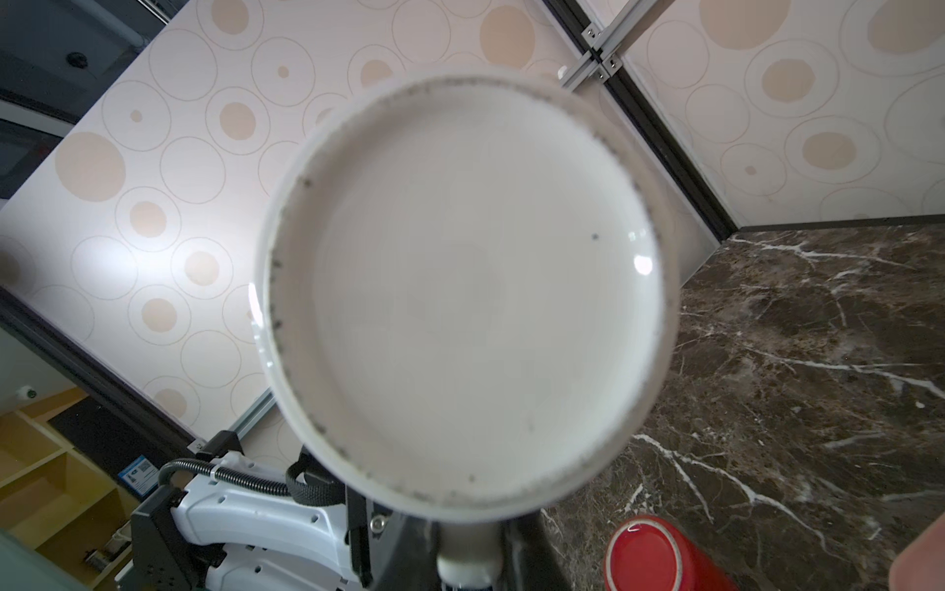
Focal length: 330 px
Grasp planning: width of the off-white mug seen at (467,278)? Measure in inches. Just about 2.8 in.
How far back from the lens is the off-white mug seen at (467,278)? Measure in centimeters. Around 5.8 cm.
